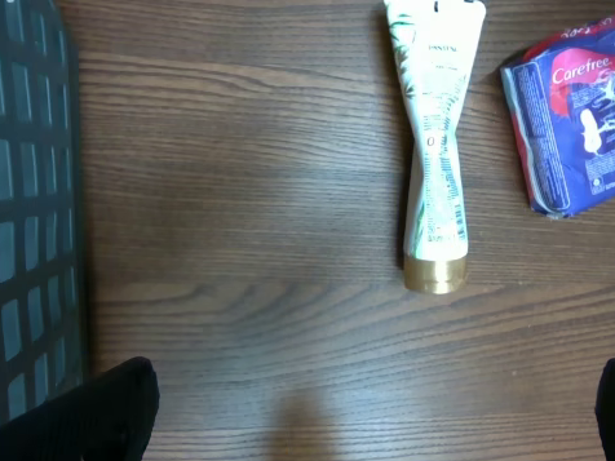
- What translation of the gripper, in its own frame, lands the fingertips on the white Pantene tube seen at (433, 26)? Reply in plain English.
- The white Pantene tube seen at (433, 26) is 4.3 cm right, 7.4 cm up and 24.5 cm forward.
